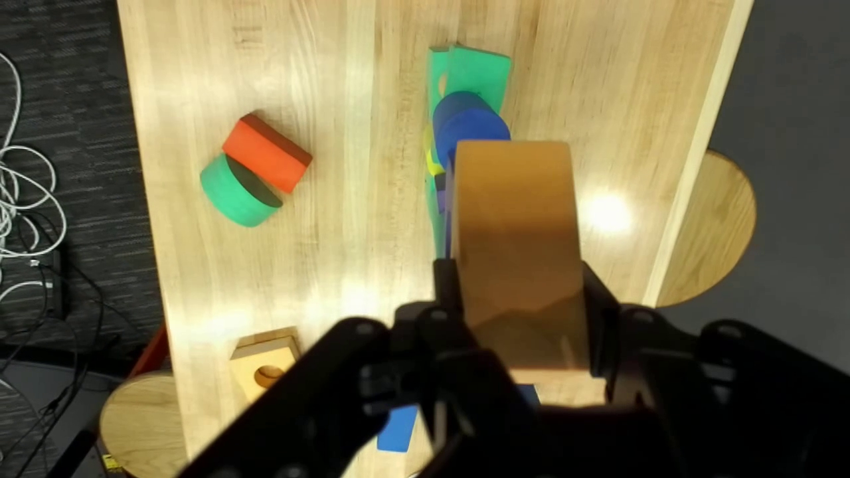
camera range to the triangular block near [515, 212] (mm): 158
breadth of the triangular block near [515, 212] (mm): 39
